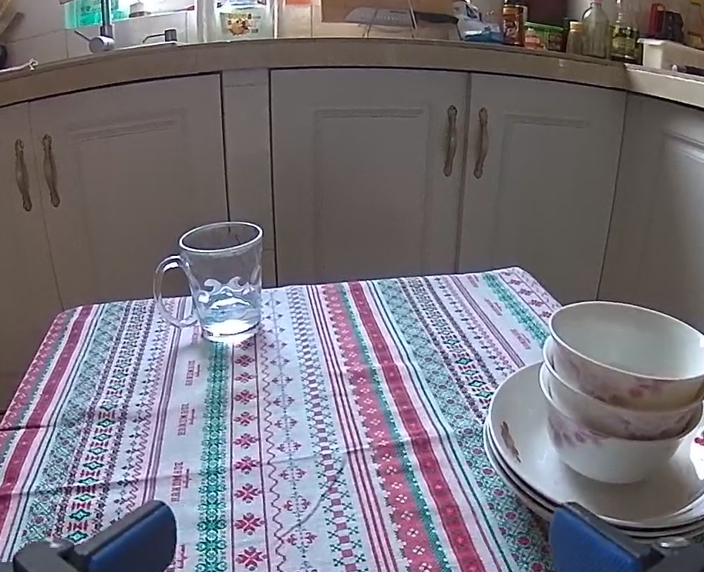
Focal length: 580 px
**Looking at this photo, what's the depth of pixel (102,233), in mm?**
1037

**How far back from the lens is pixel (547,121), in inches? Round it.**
43

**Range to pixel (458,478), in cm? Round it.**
36

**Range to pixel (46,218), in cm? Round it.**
100

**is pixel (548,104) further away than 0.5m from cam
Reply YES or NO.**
YES

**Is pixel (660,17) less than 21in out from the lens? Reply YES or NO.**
NO

